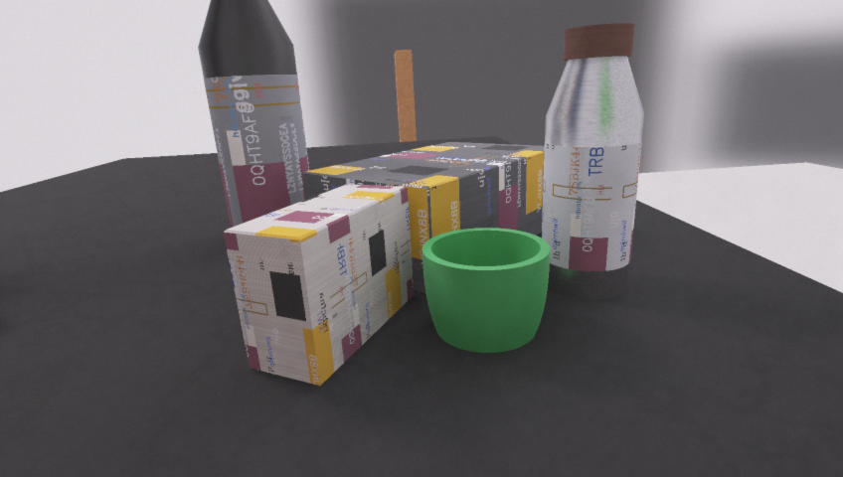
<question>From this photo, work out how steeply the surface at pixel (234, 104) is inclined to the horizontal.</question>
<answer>Roughly 90°</answer>
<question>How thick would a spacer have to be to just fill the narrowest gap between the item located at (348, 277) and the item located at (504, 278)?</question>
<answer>Roughly 1.7cm</answer>
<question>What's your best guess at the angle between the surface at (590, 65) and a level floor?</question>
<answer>Roughly 70°</answer>
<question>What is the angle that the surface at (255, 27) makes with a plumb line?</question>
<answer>Roughly 25°</answer>
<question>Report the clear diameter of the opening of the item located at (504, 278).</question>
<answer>Roughly 4.6cm</answer>
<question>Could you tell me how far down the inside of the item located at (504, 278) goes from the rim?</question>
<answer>Roughly 3.5cm</answer>
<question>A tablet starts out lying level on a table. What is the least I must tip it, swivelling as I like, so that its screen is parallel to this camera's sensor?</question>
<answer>Roughly 72°</answer>
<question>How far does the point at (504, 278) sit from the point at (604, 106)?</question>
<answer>Roughly 9.2cm</answer>
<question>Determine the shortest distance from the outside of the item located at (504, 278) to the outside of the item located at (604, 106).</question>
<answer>Roughly 2.3cm</answer>
